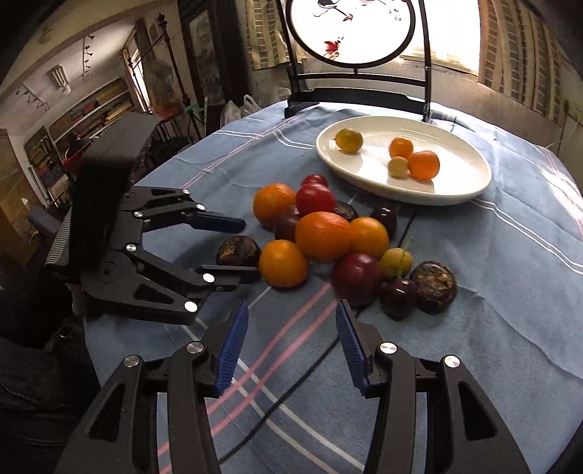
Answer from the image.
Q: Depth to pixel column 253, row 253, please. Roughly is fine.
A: Depth: 19 centimeters.
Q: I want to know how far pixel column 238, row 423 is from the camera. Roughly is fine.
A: Close to 11 centimeters.
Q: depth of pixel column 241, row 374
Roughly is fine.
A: Close to 14 centimeters.
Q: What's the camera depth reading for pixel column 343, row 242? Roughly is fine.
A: That's 15 centimeters.
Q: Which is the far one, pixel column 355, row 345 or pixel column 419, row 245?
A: It would be pixel column 419, row 245.
